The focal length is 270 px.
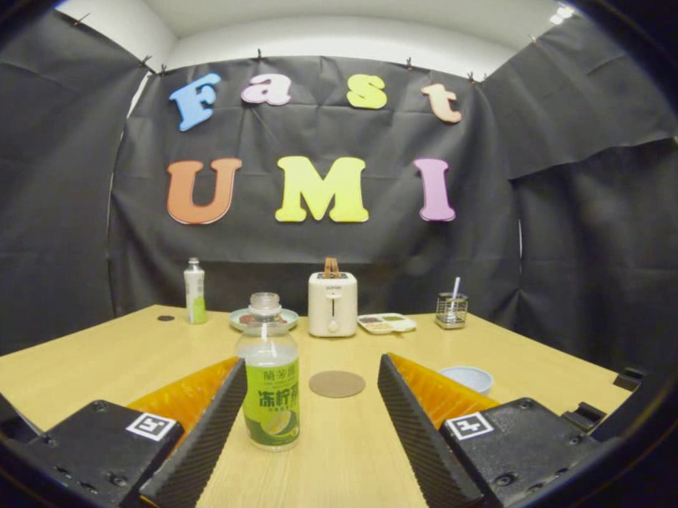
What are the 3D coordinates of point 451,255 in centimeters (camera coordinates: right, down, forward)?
(46.3, 0.6, 103.7)

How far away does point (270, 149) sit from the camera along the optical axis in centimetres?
98.3

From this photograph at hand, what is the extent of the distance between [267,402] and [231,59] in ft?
5.263

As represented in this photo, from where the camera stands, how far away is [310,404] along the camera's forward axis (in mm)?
337

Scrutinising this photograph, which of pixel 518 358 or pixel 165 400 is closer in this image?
pixel 165 400

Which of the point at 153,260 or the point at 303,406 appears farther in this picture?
the point at 153,260

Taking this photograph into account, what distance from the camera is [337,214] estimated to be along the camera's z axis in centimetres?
99.9

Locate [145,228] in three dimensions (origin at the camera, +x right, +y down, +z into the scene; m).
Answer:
(-0.778, -0.119, 0.877)

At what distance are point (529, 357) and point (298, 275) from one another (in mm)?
797

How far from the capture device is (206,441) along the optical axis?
66 millimetres

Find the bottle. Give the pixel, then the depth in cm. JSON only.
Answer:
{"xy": [270, 381], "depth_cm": 19.8}

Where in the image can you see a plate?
(288, 320)

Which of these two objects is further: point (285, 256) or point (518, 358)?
point (285, 256)

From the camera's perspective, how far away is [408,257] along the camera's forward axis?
3.337 ft

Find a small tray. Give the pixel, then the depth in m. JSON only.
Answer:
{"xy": [387, 323], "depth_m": 0.764}

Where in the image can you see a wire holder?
(451, 311)

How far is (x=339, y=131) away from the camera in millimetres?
1022

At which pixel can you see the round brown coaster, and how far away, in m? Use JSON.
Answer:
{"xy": [337, 383], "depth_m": 0.410}

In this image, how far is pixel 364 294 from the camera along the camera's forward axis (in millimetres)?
993

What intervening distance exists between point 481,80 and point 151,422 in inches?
72.72

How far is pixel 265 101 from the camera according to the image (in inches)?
38.60

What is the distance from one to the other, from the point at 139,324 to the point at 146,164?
2.578 ft

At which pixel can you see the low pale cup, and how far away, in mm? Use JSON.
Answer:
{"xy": [466, 378], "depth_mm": 255}
